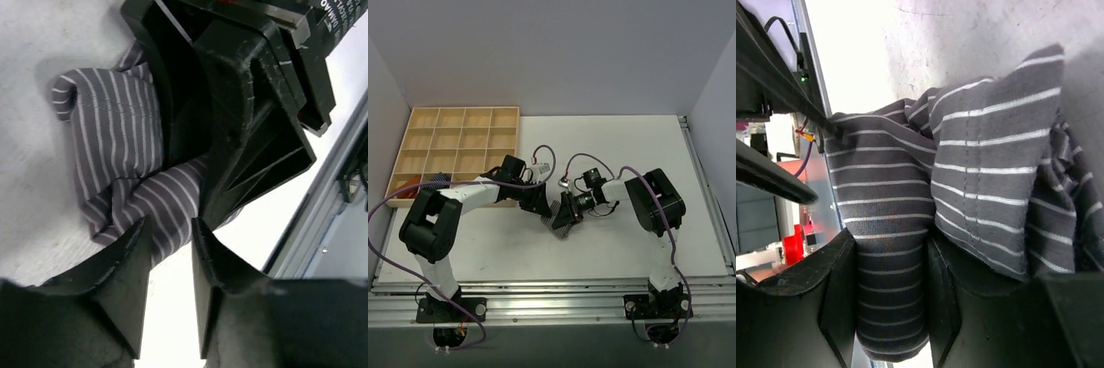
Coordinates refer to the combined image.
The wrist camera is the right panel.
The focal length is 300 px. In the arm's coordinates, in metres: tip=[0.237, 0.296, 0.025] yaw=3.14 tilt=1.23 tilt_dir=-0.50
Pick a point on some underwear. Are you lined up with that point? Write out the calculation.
Underwear: at (994, 153)
Going straight down, the gripper lands at: (922, 214)
Gap right in the picture ~ 0.067 m
Gap up in the picture ~ 0.054 m
Picture right, in the arm's axes = (cos(yaw), sin(yaw)) = (cos(3.14), sin(3.14)) = (-1.000, 0.002)
Picture up, in the arm's axes = (-sin(yaw), cos(yaw)) = (-0.002, -1.000)
Move = gap right * picture right + gap up * picture up = 0.067 * (-1.000, 0.002) + 0.054 * (-0.002, -1.000) = (-0.067, -0.054) m
Goal = tip + move = (0.237, 0.296) + (-0.067, -0.054) = (0.170, 0.242) m
Length of the move = sqrt((-0.067)**2 + (-0.054)**2) = 0.086 m
Lined up (within 0.02 m)? 0.086 >= 0.02, so no
